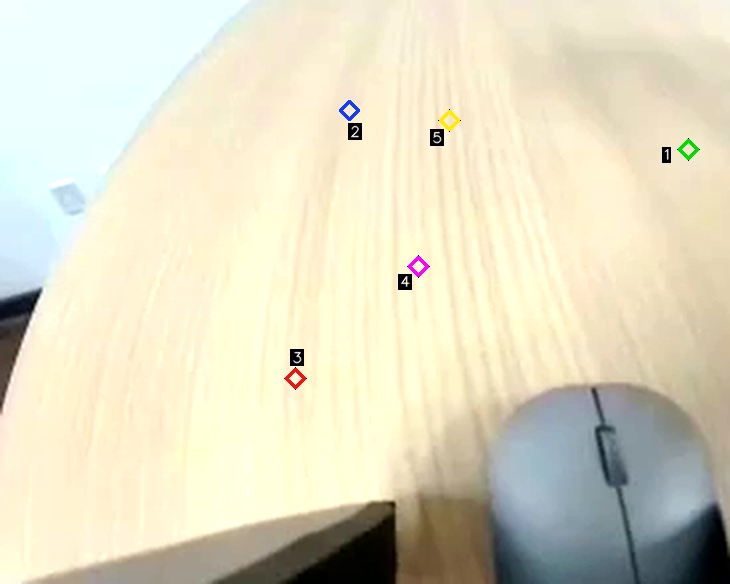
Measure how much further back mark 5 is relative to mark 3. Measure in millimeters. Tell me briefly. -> Something like 71 millimeters.
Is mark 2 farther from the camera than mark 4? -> yes
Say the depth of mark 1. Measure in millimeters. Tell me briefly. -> I'd estimate 164 millimeters.
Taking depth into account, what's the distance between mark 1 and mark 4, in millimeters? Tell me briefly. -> That's roughly 166 millimeters.
